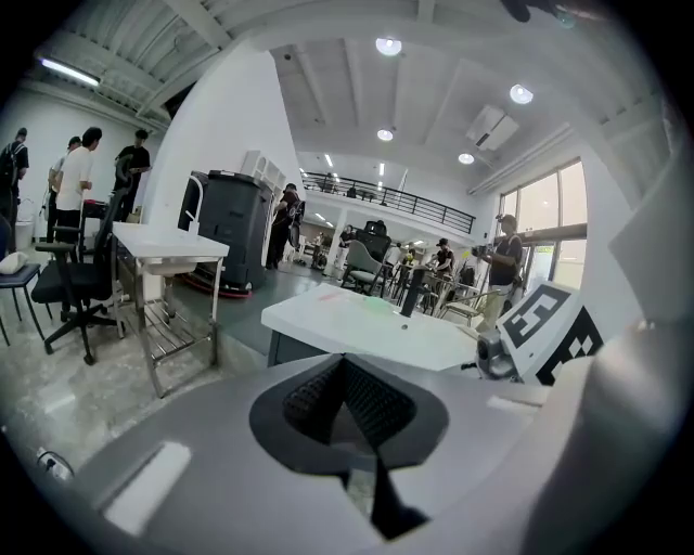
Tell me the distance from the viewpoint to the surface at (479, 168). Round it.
176 inches
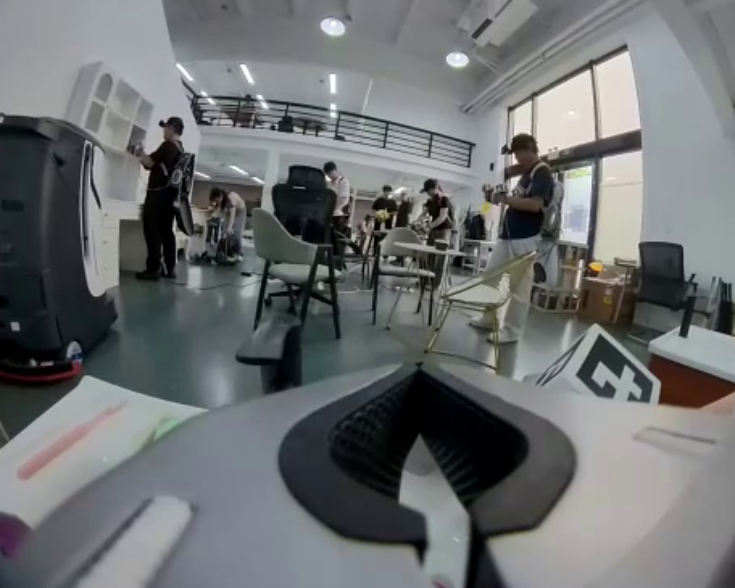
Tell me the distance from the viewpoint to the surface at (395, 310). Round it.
92 inches
